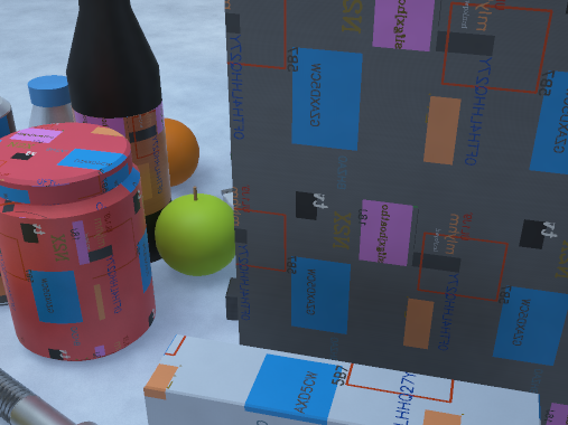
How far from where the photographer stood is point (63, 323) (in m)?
0.435

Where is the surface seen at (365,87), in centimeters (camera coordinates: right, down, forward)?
(3.4, -5.2, 31.3)

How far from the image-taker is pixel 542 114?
299 millimetres

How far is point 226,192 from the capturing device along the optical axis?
0.631 m

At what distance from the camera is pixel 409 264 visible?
34.9 cm

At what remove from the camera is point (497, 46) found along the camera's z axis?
291 mm

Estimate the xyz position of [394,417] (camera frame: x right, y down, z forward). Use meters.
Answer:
(0.044, 0.083, 0.293)

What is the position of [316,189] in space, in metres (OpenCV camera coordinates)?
(0.015, -0.010, 0.343)

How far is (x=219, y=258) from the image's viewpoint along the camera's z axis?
0.513 metres

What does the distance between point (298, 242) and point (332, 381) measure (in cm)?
7.6

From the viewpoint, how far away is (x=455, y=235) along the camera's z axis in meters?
0.336

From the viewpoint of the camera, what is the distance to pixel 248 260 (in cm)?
37.2

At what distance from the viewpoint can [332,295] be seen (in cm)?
37.0
